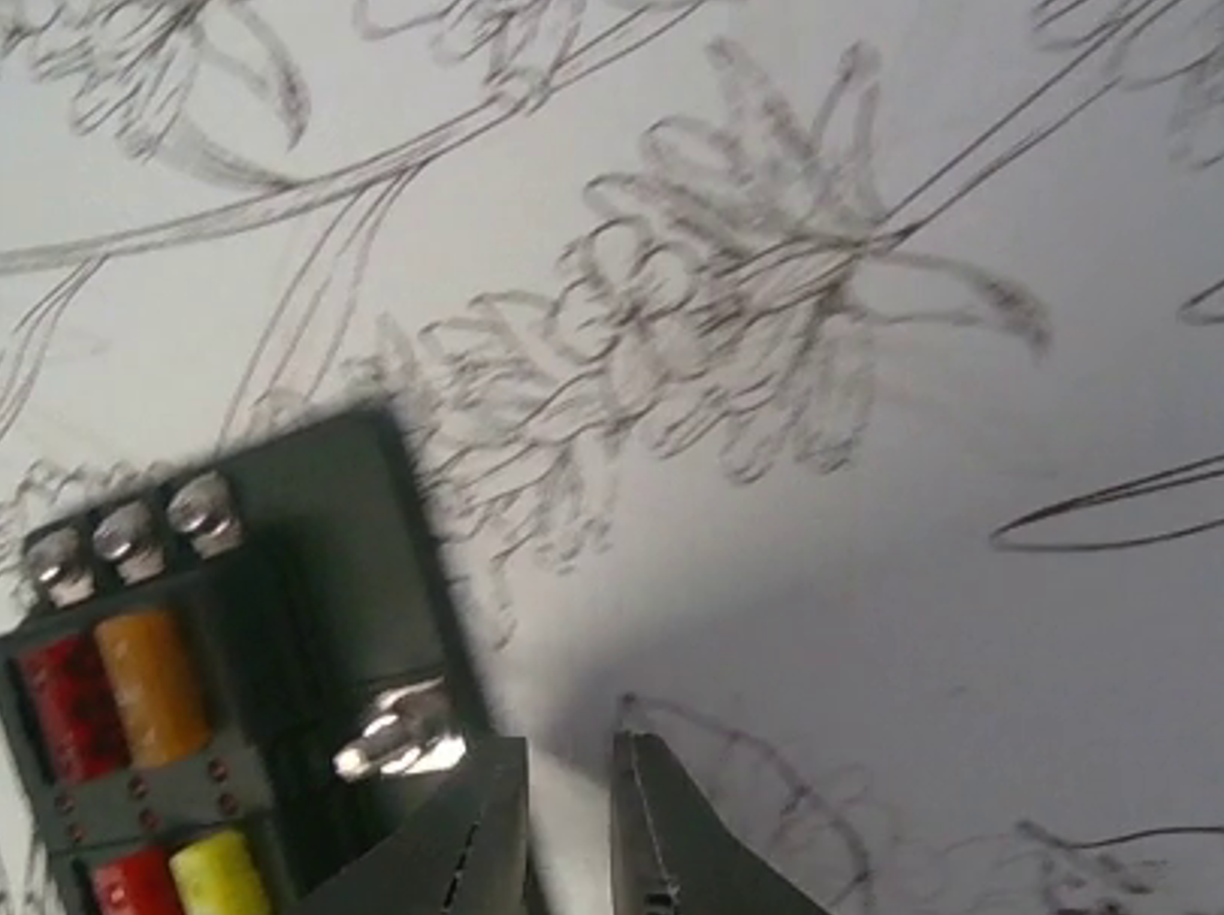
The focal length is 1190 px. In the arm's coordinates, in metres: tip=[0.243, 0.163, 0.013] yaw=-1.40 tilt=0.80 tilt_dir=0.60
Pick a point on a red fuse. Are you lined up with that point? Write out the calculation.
Red fuse: pixel (68, 683)
Going straight down, the gripper lands at: (568, 748)
Error right in the image ≈ -0.060 m
Error up in the image ≈ 0.008 m
Image right, in the arm's axes = (cos(yaw), sin(yaw)) = (cos(-1.40), sin(-1.40)) = (0.170, -0.985)
Image up, in the arm's axes = (-sin(yaw), cos(yaw)) = (0.985, 0.170)
Move = error right × image right + error up × image up = -0.060 × (0.170, -0.985) + 0.008 × (0.985, 0.170) = (-0.002, 0.060) m
New position = tip + move = (0.243, 0.163) + (-0.002, 0.060) = (0.241, 0.223) m
Distance to move = √((-0.002)² + 0.060²) = 0.060 m
Lined up (within 0.02 m)? 0.060 ≥ 0.02, so no
